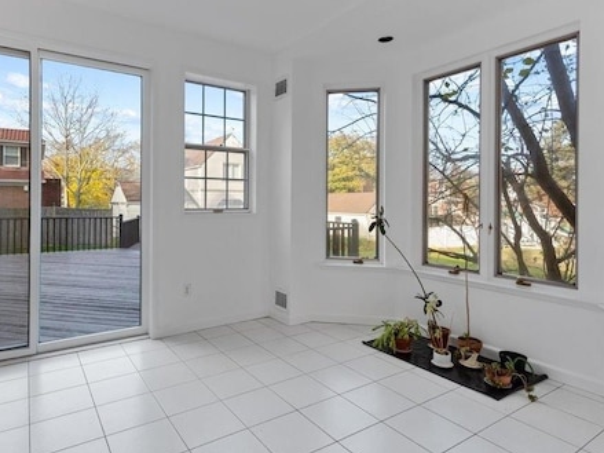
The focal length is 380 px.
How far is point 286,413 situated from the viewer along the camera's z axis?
233cm

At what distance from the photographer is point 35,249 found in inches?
110

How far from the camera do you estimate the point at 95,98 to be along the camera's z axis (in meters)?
3.03

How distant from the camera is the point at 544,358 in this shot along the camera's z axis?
119 inches

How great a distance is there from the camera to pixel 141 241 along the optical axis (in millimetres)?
3327

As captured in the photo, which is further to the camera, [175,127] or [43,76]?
[175,127]

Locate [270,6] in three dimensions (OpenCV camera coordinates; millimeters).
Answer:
(-256, -1737, 2887)

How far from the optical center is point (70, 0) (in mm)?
2661

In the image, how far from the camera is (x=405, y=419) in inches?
93.5

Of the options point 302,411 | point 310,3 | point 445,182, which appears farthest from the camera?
point 445,182

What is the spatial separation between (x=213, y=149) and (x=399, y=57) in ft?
6.75

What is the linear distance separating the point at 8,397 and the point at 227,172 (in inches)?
99.5

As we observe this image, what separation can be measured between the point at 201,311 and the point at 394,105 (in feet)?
9.17

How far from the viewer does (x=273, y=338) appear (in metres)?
3.54

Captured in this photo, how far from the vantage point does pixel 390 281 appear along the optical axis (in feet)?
13.1

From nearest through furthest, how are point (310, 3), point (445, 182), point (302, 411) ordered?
point (302, 411) → point (310, 3) → point (445, 182)

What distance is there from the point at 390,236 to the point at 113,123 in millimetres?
2820

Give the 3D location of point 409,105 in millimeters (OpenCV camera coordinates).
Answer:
(1020, -1189, 3811)

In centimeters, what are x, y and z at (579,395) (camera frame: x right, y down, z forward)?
(174, 106, 277)

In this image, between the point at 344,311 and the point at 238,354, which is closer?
the point at 238,354

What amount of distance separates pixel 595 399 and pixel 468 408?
830 millimetres

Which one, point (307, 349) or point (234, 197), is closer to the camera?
point (307, 349)

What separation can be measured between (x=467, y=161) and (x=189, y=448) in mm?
3070
